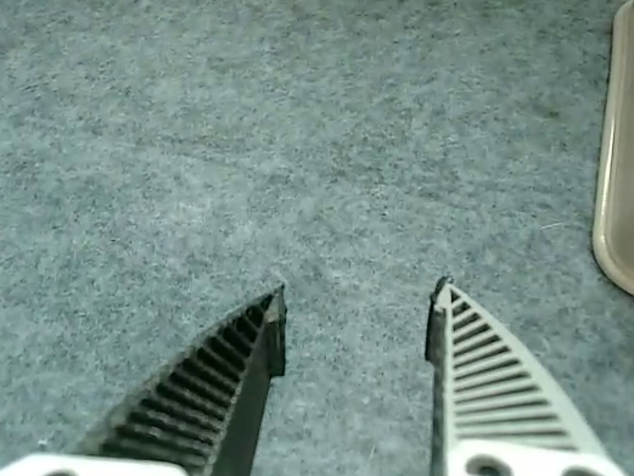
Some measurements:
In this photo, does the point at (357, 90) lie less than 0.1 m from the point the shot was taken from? No.
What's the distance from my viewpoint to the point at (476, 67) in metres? Approximately 0.230 m.
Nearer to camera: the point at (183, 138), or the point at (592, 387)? The point at (592, 387).
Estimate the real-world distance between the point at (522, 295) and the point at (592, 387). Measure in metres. Approximately 0.034 m.
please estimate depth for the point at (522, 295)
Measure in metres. Approximately 0.183 m.
